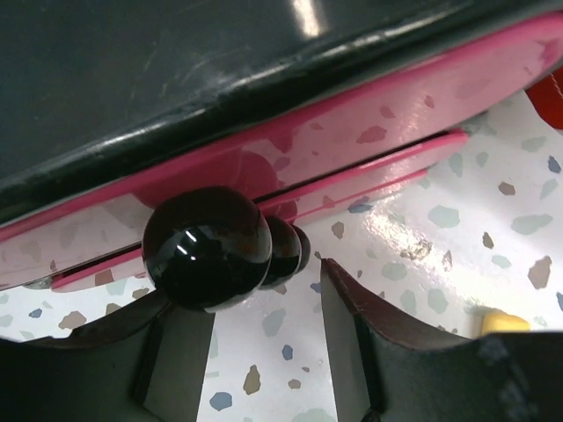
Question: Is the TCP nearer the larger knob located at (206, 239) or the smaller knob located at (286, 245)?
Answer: The smaller knob.

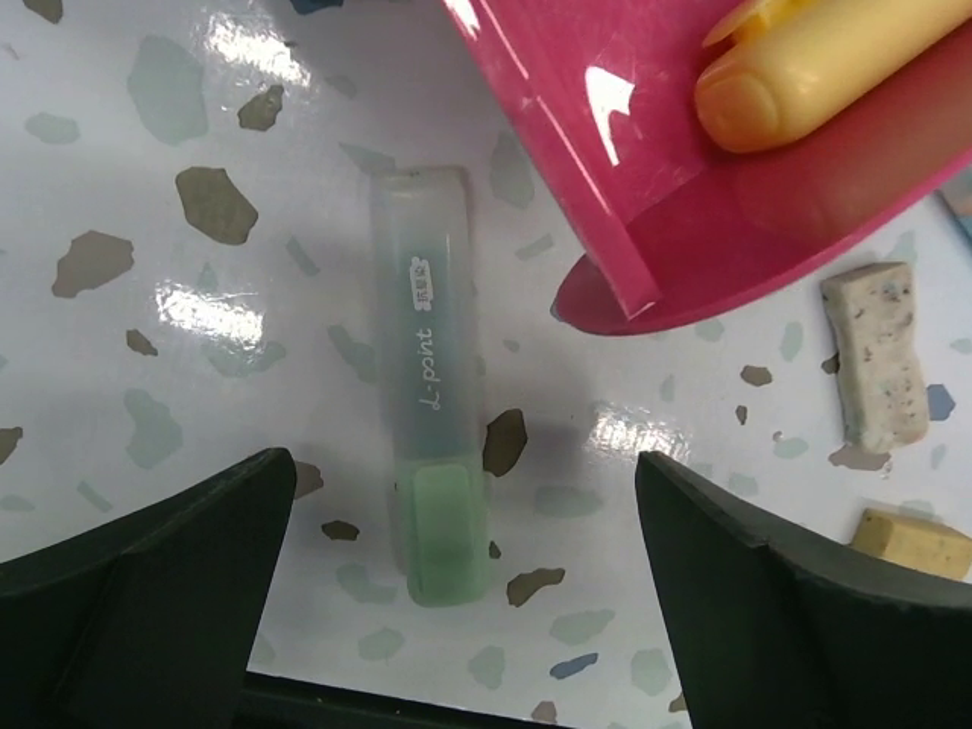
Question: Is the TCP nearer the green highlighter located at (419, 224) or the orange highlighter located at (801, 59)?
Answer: The green highlighter.

